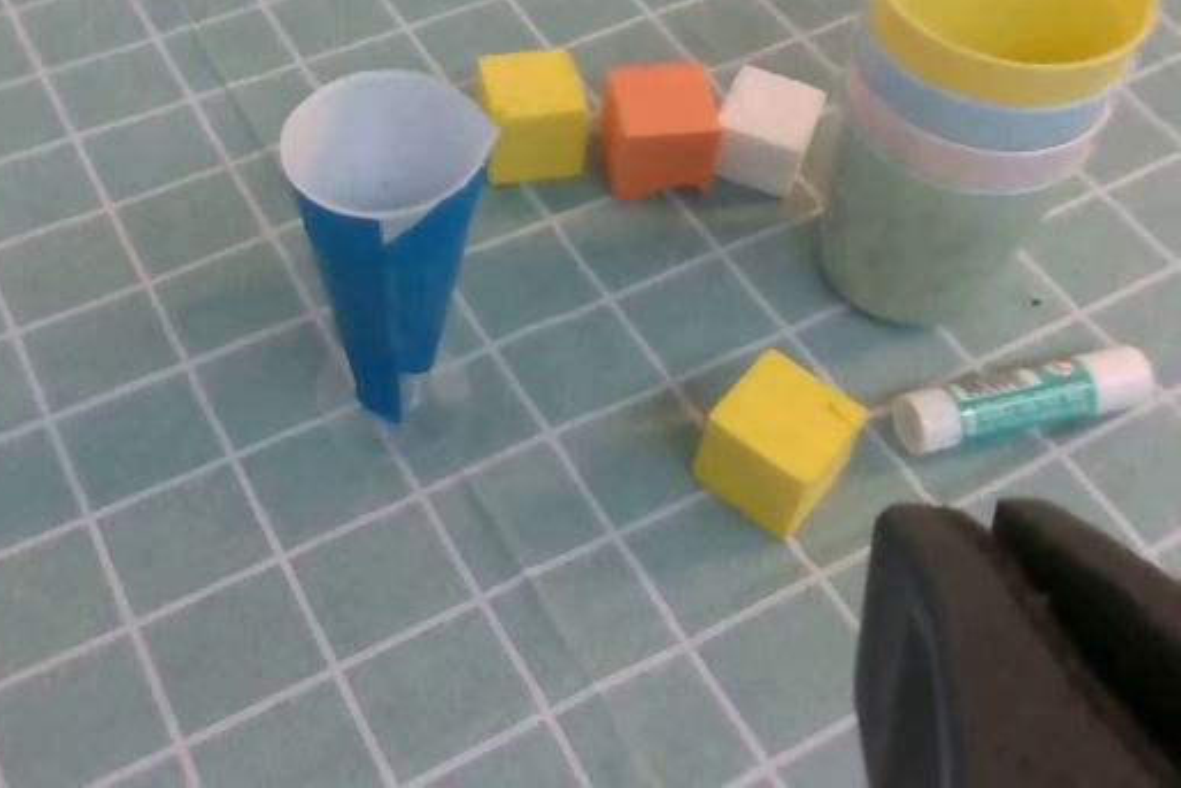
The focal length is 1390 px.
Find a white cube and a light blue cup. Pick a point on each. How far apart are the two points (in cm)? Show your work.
White cube: pixel (770, 111), depth: about 51.2 cm
Light blue cup: pixel (975, 122), depth: about 39.4 cm
Gap in the image plane: about 3.3 cm
Depth gap = 51.2 - 39.4 = 11.8 cm
Straight-line distance = sqrt(gap in the image plane^2 + depth gap^2) = sqrt(3.3^2 + 11.8^2) = 12.3 cm
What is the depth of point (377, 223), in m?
0.355
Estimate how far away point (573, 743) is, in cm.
39.3
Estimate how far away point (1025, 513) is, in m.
0.110
